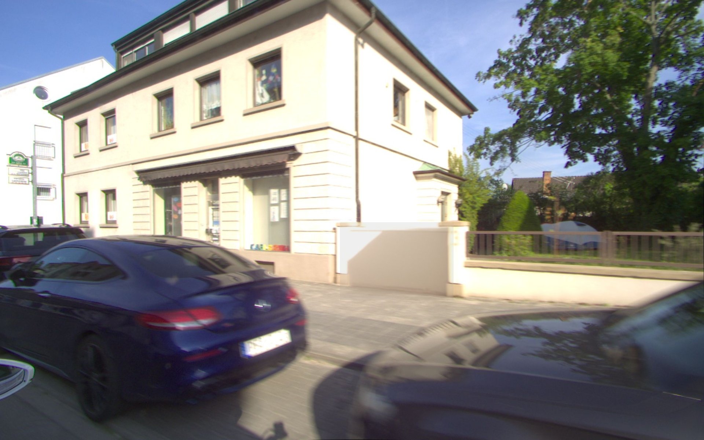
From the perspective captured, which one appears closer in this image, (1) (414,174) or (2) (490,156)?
(1) (414,174)

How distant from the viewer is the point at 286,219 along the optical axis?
10384 mm

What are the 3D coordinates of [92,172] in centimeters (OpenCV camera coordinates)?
(-1155, -230, 1604)

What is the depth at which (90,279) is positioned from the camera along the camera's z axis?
3.24m

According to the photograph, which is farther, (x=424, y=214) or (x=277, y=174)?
(x=424, y=214)

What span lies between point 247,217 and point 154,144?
5.43 m

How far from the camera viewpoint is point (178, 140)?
12.4 meters

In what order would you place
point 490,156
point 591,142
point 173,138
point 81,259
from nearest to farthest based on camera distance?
point 81,259
point 173,138
point 591,142
point 490,156

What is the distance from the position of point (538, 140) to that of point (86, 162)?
825 inches

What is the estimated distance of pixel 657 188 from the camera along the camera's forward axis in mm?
15274

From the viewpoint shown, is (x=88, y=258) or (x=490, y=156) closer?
(x=88, y=258)

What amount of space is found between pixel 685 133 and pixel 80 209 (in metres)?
25.8

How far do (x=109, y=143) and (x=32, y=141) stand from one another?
47.2ft

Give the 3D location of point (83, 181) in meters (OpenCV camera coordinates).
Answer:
(-12.45, -2.02, 16.64)

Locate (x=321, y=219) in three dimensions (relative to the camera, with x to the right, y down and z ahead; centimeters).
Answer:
(-77, -18, 901)

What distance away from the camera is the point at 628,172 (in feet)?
50.6

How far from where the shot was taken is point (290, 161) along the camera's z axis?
9.51 m

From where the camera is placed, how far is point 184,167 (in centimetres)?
1182

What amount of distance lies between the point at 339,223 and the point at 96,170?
43.7ft

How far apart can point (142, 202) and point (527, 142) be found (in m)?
17.7

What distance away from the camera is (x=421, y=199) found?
13214 millimetres

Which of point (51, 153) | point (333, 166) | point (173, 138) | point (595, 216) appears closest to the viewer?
point (333, 166)

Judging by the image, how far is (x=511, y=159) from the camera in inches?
849
